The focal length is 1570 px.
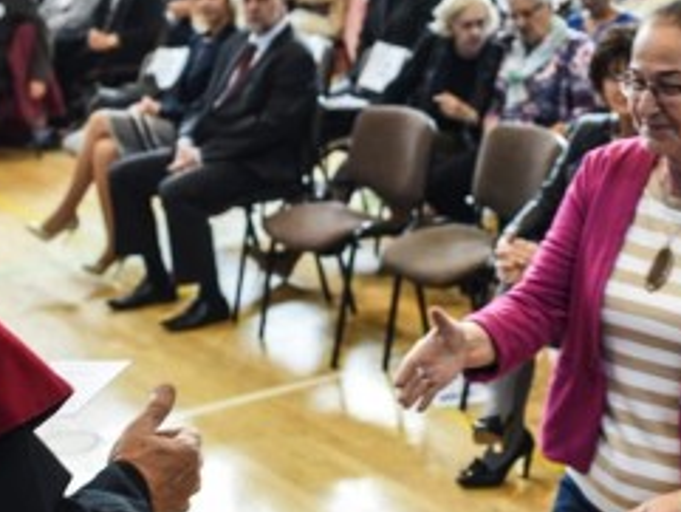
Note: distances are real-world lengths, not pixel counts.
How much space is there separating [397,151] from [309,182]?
115cm

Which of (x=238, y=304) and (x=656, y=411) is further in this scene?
(x=238, y=304)

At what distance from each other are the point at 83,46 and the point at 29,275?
12.3 feet

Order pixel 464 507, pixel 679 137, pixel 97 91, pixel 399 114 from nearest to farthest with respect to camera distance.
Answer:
pixel 679 137
pixel 464 507
pixel 399 114
pixel 97 91

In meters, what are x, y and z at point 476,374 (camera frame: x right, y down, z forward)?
(0.22, 0.19, 2.54)

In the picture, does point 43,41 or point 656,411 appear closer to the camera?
point 656,411

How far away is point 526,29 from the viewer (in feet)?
23.4

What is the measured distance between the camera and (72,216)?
812 cm

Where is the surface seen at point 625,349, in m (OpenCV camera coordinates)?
(0.46, 0.15, 2.50)

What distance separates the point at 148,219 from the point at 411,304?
1369 millimetres

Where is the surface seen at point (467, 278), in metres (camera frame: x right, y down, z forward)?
(0.47, 0.08, 5.76)

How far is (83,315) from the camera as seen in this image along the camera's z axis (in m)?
7.29

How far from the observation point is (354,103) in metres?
8.24

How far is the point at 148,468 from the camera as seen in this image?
5.49ft

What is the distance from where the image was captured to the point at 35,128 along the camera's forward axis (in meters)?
10.8

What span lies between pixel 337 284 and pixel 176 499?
231 inches

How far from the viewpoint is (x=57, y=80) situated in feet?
37.1

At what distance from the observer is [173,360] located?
6582mm

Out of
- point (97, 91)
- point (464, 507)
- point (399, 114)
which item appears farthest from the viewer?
point (97, 91)

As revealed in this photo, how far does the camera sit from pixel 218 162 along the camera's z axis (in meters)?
7.13

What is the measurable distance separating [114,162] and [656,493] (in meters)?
5.55

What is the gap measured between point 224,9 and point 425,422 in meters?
2.90
